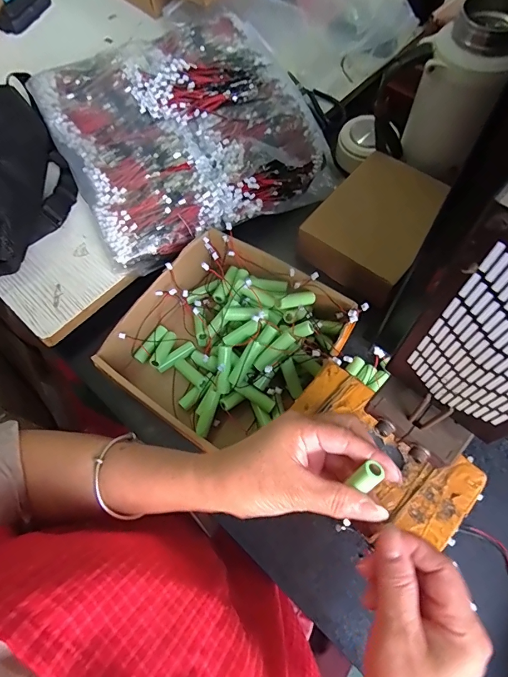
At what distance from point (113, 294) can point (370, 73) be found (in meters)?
0.52

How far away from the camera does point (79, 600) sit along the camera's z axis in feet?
0.68

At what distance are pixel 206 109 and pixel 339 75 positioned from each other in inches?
10.00

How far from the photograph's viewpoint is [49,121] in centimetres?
54.1

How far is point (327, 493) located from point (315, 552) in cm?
16.5

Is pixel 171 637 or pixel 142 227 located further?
pixel 142 227

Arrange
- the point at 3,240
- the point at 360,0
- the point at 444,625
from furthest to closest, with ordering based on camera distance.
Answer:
the point at 360,0 > the point at 3,240 > the point at 444,625

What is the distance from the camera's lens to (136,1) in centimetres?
70.6

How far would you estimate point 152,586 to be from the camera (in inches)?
9.49

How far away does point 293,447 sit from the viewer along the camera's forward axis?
26.3 centimetres

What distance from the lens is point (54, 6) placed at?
74.3 centimetres

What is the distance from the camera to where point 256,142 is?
515 mm

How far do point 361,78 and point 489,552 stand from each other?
0.66m

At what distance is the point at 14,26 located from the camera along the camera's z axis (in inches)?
27.65

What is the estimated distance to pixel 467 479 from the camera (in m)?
0.31

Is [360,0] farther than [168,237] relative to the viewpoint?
Yes

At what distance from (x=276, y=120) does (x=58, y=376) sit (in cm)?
52.8

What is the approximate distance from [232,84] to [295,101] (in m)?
0.09

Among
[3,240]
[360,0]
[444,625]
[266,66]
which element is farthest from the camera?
[360,0]

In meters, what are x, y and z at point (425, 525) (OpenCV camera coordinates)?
(0.127, 0.138, 0.298)

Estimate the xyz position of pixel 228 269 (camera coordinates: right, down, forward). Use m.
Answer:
(-0.030, -0.082, 0.479)

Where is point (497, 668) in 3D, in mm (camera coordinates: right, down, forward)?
(204, 276, 337)

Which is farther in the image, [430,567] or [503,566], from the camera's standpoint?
[503,566]
